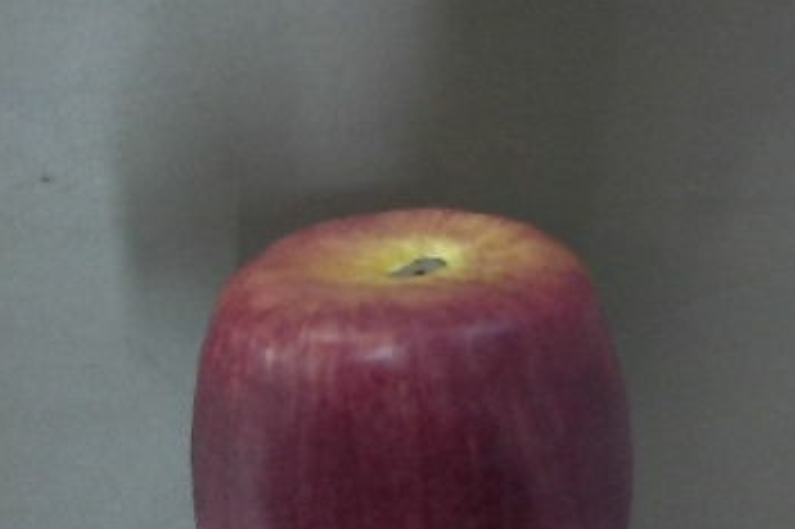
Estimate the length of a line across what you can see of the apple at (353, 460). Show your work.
Real size ≈ 7.2 cm
Edge pixels: (192, 460), (629, 460)
Size in pixels = 629 - 192 = 437 px
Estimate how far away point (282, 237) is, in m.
0.21
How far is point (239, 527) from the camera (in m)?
0.16
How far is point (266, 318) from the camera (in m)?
0.16
